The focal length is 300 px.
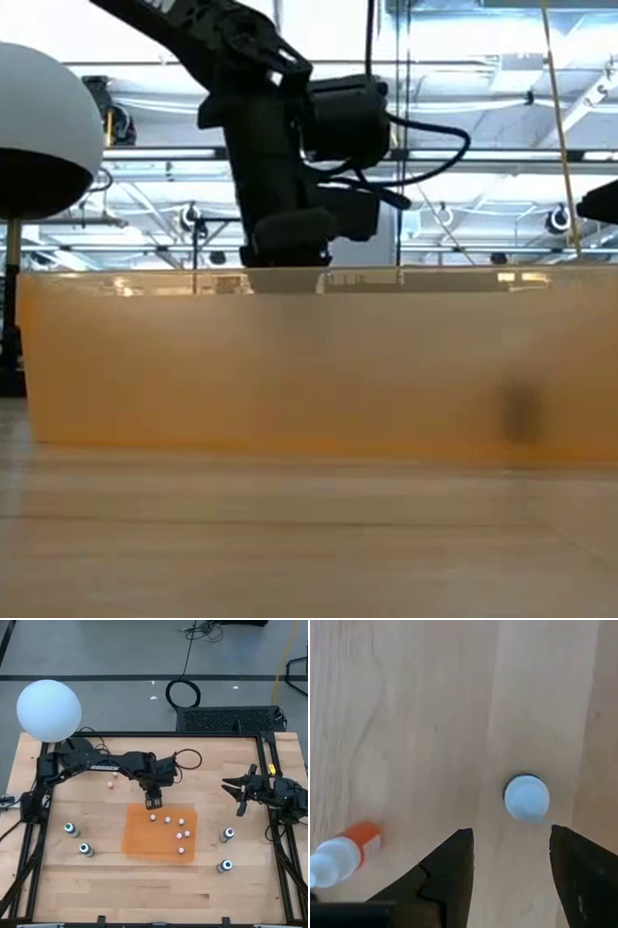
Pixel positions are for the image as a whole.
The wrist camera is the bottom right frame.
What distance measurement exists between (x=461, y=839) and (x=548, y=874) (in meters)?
0.08

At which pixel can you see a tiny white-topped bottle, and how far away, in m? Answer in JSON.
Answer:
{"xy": [526, 798], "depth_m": 0.128}

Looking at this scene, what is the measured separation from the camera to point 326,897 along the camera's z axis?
16.3 centimetres

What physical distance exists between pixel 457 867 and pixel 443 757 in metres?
0.08

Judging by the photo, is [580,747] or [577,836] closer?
[577,836]

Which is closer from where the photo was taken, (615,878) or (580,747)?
(615,878)

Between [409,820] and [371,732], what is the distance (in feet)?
0.16

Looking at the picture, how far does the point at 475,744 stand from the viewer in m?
0.15

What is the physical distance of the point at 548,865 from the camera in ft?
0.49

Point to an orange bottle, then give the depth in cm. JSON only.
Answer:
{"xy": [340, 857], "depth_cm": 12.1}

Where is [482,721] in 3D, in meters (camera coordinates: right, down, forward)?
(0.009, -0.025, 0.145)

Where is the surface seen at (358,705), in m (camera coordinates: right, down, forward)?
(-0.052, -0.034, 0.152)

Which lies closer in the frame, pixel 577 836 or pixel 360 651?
pixel 577 836

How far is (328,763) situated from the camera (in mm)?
157

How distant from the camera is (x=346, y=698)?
15.2 cm

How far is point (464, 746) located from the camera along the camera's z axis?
0.15 m

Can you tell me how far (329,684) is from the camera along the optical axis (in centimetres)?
15.2

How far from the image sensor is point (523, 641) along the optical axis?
140 millimetres

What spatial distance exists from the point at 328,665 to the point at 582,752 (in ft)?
0.42
